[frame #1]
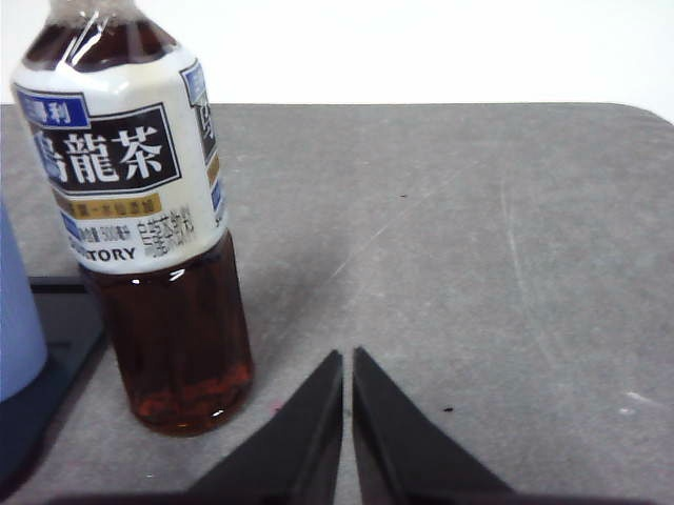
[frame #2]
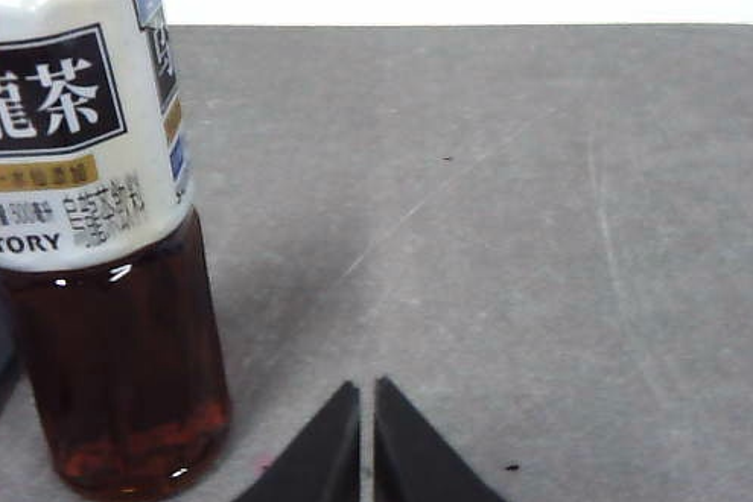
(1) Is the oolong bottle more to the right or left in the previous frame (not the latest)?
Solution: Left.
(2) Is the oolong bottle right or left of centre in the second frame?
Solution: Left.
